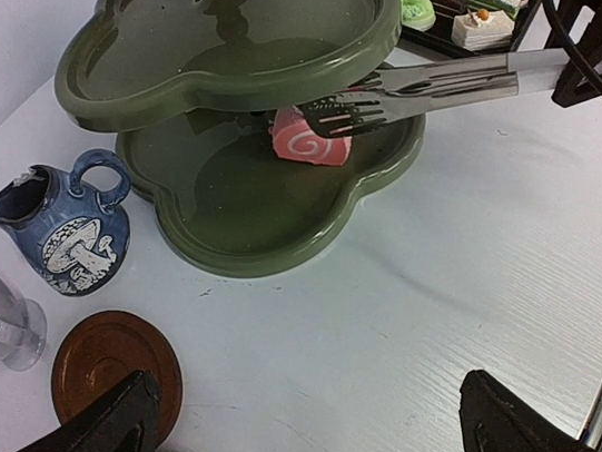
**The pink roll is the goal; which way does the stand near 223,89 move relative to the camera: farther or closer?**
Farther

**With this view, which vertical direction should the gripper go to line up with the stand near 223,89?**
Up

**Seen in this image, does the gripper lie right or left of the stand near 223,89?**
Right

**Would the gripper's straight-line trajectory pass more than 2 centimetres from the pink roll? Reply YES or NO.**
NO

